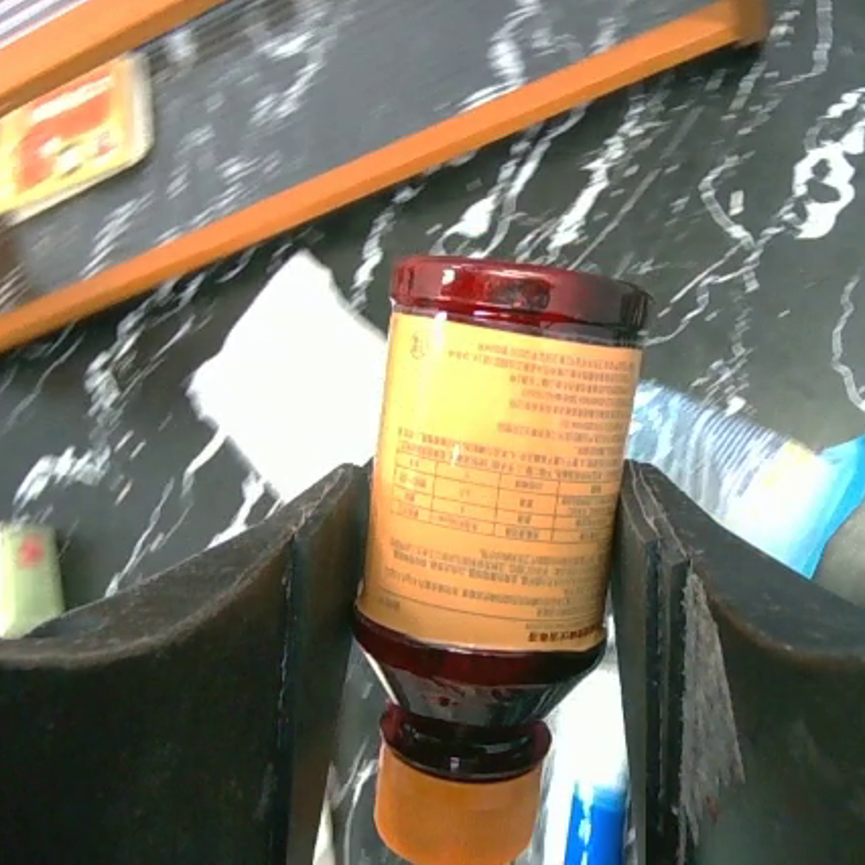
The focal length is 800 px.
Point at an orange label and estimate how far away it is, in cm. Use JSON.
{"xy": [502, 437], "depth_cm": 11.6}
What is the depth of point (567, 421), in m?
0.118
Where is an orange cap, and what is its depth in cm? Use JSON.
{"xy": [439, 823], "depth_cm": 12.6}
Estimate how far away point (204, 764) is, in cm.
6.6
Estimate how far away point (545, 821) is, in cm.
29.9
